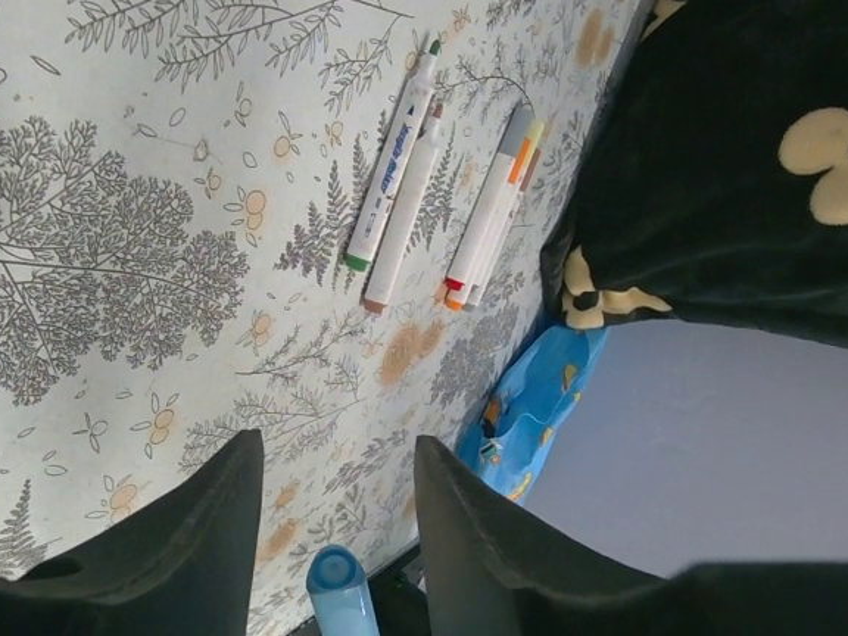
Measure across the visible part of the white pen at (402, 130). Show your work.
True span ~ 11.2 cm
Opposite edges: (353, 268), (435, 42)
Span in the image = sqrt((435 - 353)**2 + (268 - 42)**2) = 240 px
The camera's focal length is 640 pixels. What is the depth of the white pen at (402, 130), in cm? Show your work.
Depth = focal length * true span / span in the image = 640 * 11.2 / 240 = 29.9 cm
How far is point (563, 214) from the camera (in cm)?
57.8
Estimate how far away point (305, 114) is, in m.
0.25
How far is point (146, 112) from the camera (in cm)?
19.4
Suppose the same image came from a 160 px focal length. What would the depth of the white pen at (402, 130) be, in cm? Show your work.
Depth = focal length * true span / span in the image = 160 * 11.2 / 240 = 7.5 cm
